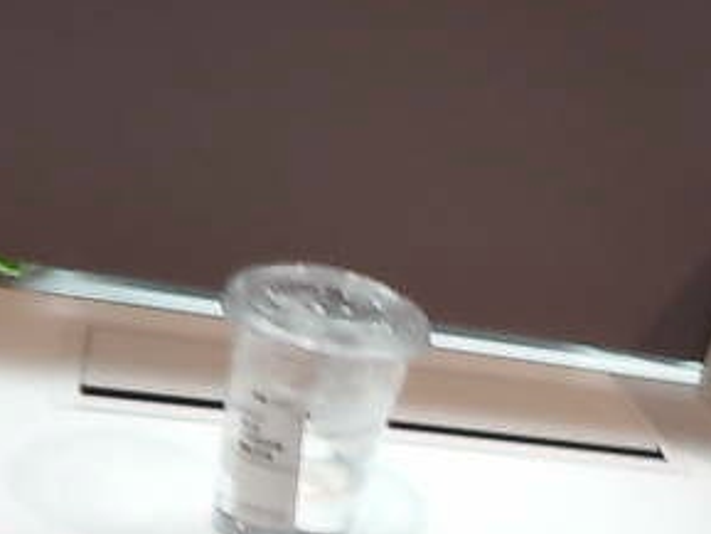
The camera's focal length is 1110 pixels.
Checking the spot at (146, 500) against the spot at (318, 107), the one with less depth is the spot at (146, 500).
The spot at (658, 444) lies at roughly 74.1 cm from the camera.
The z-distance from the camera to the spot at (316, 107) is 73.0 cm.
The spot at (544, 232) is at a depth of 78.5 cm.
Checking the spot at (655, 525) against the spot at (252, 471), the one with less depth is the spot at (252, 471).
